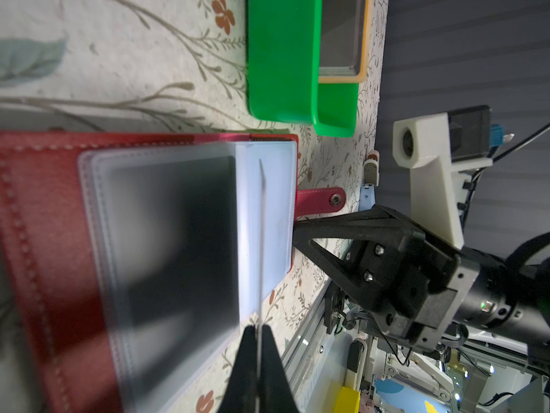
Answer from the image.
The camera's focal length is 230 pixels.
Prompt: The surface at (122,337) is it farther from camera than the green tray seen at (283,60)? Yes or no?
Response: No

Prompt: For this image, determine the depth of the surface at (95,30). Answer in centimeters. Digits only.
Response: 6.1

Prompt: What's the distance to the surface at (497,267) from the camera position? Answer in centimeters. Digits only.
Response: 18.7

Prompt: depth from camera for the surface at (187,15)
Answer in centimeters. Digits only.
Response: 8.7

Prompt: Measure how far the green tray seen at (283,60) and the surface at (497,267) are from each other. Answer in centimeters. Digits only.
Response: 20.9

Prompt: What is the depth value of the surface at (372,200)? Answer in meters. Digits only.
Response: 0.480

